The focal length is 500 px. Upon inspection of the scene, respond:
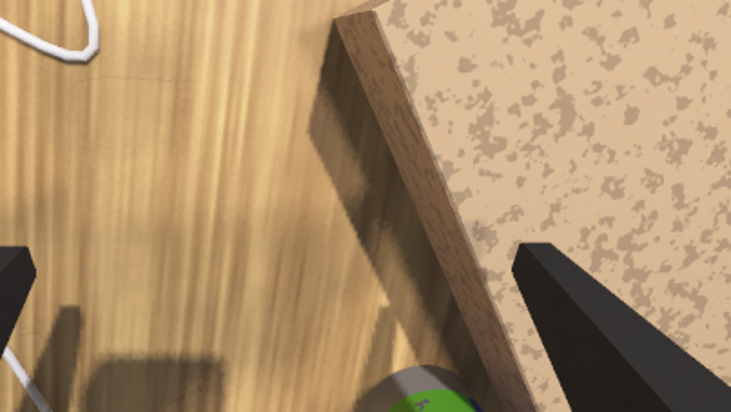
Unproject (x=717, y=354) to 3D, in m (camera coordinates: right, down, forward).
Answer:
(0.101, 0.043, 0.169)

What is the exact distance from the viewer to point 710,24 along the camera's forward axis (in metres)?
0.13

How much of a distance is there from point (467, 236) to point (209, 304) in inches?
4.11

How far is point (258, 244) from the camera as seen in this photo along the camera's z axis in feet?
0.61

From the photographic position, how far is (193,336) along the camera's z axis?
0.19 meters

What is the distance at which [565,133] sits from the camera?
13.5 cm

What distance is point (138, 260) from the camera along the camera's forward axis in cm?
17.7

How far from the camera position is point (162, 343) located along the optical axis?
190 millimetres

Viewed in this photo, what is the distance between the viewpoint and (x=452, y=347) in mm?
219

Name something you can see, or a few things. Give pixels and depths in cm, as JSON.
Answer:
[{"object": "box", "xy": [652, 127], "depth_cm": 14.0}]

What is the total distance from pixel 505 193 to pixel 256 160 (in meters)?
0.09

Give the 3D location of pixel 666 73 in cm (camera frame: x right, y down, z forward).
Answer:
(7.3, -3.3, 13.6)

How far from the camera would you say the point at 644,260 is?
153mm
